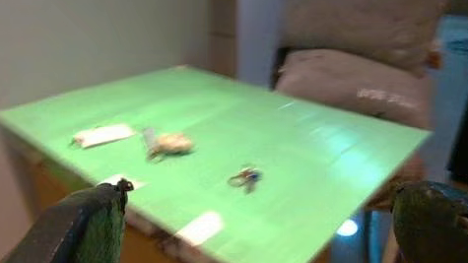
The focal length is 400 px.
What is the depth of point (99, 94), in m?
0.822
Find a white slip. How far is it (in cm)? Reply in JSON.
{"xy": [103, 136], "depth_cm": 63.8}
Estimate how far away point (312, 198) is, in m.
0.495
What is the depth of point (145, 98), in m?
0.810
